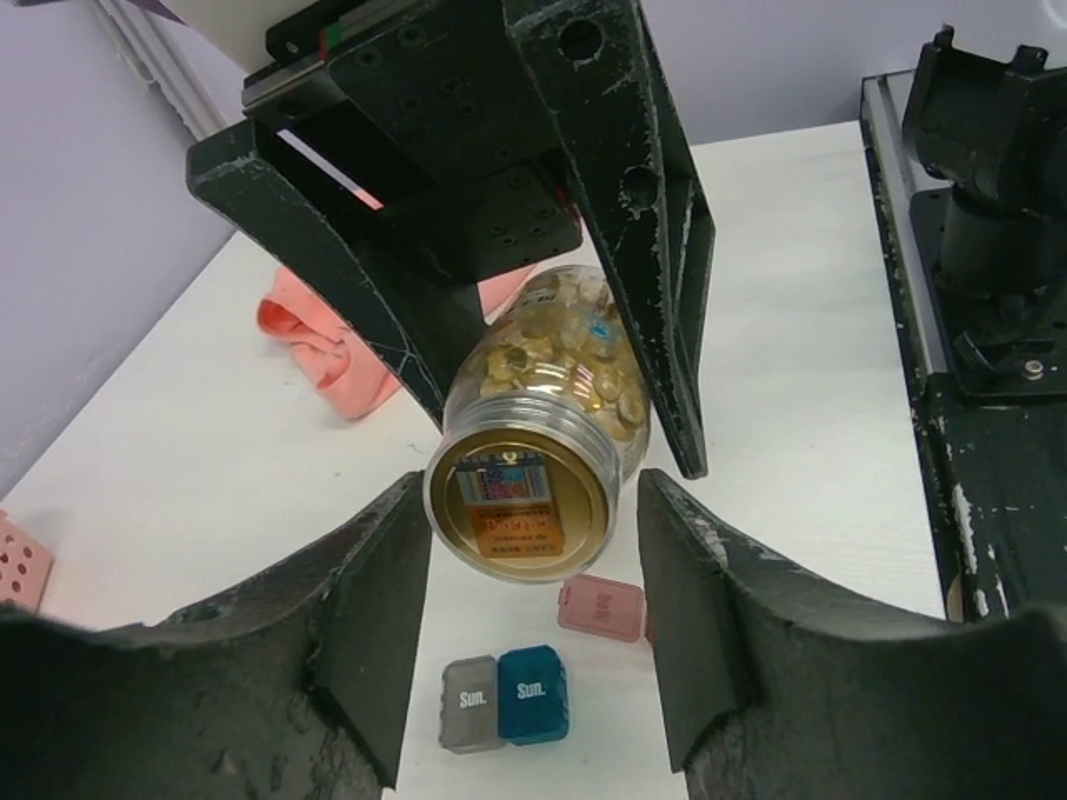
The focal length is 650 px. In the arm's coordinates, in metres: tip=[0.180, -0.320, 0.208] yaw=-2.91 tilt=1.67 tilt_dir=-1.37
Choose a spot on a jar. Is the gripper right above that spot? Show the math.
Jar: pixel (546, 407)
Going straight down, the gripper lands at: (678, 748)
Offset right in the image: about 0.011 m, after correcting for the viewing angle (in raw pixels, the point is left of the landing spot)
Offset up in the image: about -0.002 m
Image right, in the arm's axes = (cos(yaw), sin(yaw)) = (cos(-2.91), sin(-2.91)) = (-0.973, -0.230)
Image up, in the arm's axes = (-sin(yaw), cos(yaw)) = (0.230, -0.973)
Move = offset right * image right + offset up * image up = 0.011 * (-0.973, -0.230) + (-0.002) * (0.230, -0.973) = (-0.011, -0.001) m
New position = tip + move = (0.180, -0.320) + (-0.011, -0.001) = (0.169, -0.321) m
Distance to move = sqrt((-0.011)^2 + (-0.001)^2) = 0.011 m
Lined up (within 0.02 m)? 0.011 < 0.02, so yes
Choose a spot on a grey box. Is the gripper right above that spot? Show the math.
Grey box: pixel (469, 695)
Going straight down, the gripper lands at: (678, 748)
Offset right in the image: about -0.089 m
Offset up in the image: about 0.024 m
Image right, in the arm's axes = (cos(yaw), sin(yaw)) = (cos(-2.91), sin(-2.91)) = (-0.973, -0.230)
Image up, in the arm's axes = (-sin(yaw), cos(yaw)) = (0.230, -0.973)
Move = offset right * image right + offset up * image up = -0.089 * (-0.973, -0.230) + 0.024 * (0.230, -0.973) = (0.092, -0.003) m
New position = tip + move = (0.180, -0.320) + (0.092, -0.003) = (0.272, -0.323) m
Distance to move = sqrt(0.092^2 + (-0.003)^2) = 0.092 m
Lined up (within 0.02 m)? 0.092 >= 0.02, so no
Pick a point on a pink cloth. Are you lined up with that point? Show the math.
Pink cloth: pixel (342, 367)
Going straight down, the gripper lands at: (678, 748)
Offset right in the image: about -0.202 m
Offset up in the image: about 0.268 m
Image right, in the arm's axes = (cos(yaw), sin(yaw)) = (cos(-2.91), sin(-2.91)) = (-0.973, -0.230)
Image up, in the arm's axes = (-sin(yaw), cos(yaw)) = (0.230, -0.973)
Move = offset right * image right + offset up * image up = -0.202 * (-0.973, -0.230) + 0.268 * (0.230, -0.973) = (0.258, -0.214) m
New position = tip + move = (0.180, -0.320) + (0.258, -0.214) = (0.438, -0.534) m
Distance to move = sqrt(0.258^2 + (-0.214)^2) = 0.335 m
Lined up (within 0.02 m)? 0.335 >= 0.02, so no
